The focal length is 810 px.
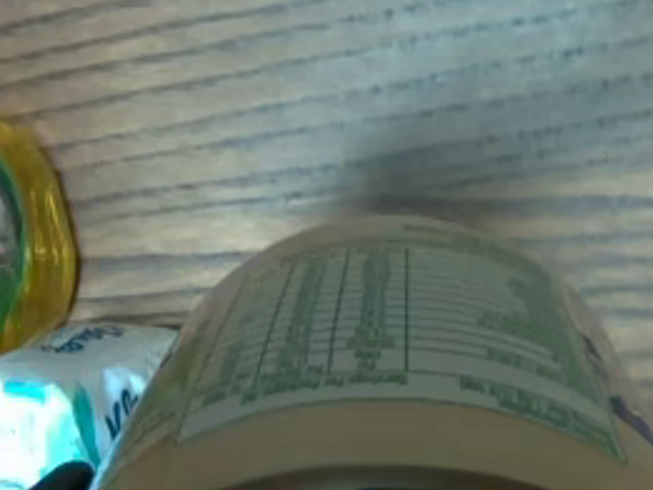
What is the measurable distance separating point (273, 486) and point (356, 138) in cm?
13.1

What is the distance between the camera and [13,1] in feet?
0.653

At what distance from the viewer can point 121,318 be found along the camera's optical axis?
0.202 metres

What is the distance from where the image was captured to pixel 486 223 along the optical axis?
0.611 feet

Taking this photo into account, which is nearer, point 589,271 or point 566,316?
point 566,316

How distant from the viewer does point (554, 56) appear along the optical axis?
0.592 feet

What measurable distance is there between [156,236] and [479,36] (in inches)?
3.52

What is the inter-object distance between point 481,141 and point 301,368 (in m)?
0.116

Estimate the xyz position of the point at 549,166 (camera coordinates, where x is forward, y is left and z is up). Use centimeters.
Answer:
(18.3, -5.2, 1.8)

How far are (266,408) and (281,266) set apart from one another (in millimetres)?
33

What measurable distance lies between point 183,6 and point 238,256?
0.060 metres

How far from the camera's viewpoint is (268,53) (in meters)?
0.191

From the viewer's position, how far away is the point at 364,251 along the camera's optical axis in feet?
0.342

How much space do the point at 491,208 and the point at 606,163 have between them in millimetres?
28

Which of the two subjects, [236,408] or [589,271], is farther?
[589,271]

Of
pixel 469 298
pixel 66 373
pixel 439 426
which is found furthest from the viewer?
pixel 66 373

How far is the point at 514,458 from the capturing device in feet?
0.224

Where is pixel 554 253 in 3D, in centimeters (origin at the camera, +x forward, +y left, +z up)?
(18.4, -5.3, -0.2)

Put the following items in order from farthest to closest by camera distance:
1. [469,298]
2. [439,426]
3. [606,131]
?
[606,131] > [469,298] > [439,426]

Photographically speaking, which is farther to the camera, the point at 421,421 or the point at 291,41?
the point at 291,41

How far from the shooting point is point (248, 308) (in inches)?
3.89

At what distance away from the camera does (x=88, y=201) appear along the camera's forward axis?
20.0cm

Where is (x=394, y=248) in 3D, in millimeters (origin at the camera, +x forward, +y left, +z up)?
(104, -9, 0)
